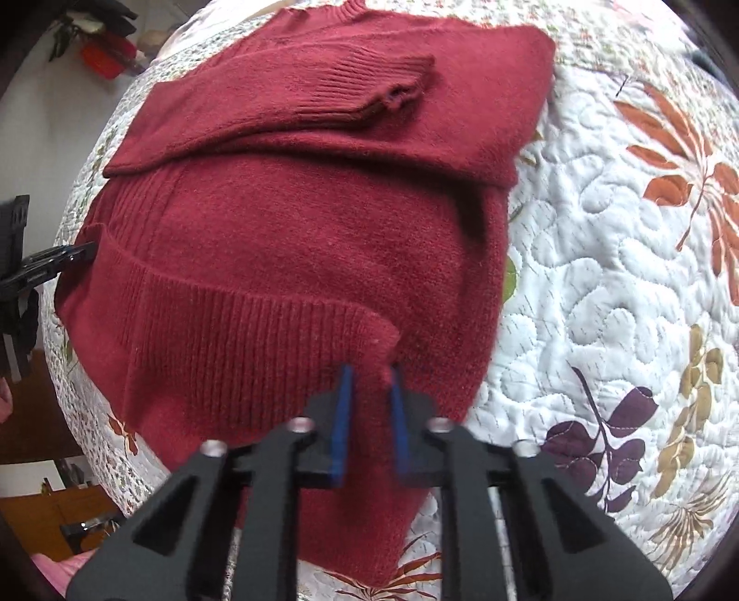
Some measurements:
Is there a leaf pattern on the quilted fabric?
Yes, there is.

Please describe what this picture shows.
A partly folded red knitted garment lies on a white quilted cover with a leaf pattern, with a dark gripper in the foreground and another gripper at the left.

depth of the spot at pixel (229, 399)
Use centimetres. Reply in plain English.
The estimated depth of the spot at pixel (229, 399) from the camera is 13.6 cm.

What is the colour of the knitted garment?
Dark red

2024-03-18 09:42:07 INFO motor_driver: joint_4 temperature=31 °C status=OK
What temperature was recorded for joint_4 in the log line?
The recorded temperature for joint_4 was 31 °C.

